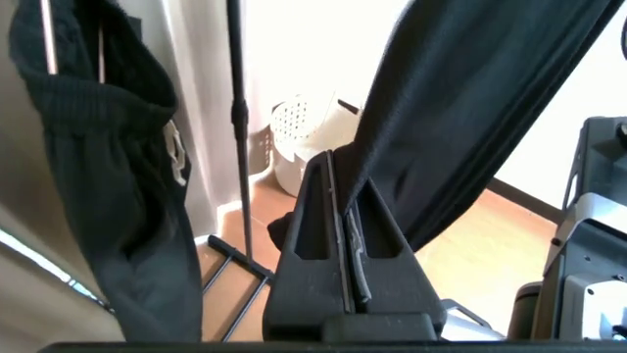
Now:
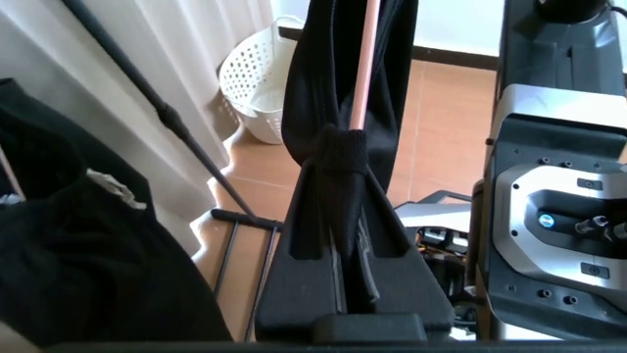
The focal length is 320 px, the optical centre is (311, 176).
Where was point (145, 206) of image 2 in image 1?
[184, 183]
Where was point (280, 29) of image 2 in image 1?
[339, 101]
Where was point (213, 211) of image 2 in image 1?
[210, 237]
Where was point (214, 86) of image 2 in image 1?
[265, 121]
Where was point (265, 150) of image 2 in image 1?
[282, 198]
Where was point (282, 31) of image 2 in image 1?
[340, 102]
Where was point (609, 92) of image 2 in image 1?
out of view
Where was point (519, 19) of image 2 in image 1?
[601, 140]
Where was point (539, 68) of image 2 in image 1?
[618, 187]
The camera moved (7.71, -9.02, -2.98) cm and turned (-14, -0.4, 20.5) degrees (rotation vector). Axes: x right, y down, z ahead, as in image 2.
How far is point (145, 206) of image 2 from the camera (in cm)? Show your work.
Match in image 1: (184, 183)
Lens distortion: small
With the camera's turn undone = (184, 183) rotated by (14, 0.4, -20.5) degrees = (182, 150)
Shift in y = 150 - 206 = -56 px
Pixels from centre = 150 - 176 = -26 px
Depth = (focal length * move down - pixels from centre * move ahead) / shift = (320 * (-9.02) - (-26) * (-2.98)) / (-56) = (-2886.4 - 77.48) / (-56) = -2963.88 / (-56) = 52.9 cm
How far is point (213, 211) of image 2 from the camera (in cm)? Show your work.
Match in image 1: (210, 237)
Lens distortion: small
With the camera's turn undone = (210, 237) rotated by (14, 0.4, -20.5) degrees = (229, 190)
Shift in y = 190 - 211 = -21 px
Pixels from centre = 190 - 176 = 14 px
Depth = (focal length * move down - pixels from centre * move ahead) / shift = (320 * (-9.02) - 14 * (-2.98)) / (-21) = (-2886.4 - (-41.72)) / (-21) = -2844.68 / (-21) = 135.5 cm
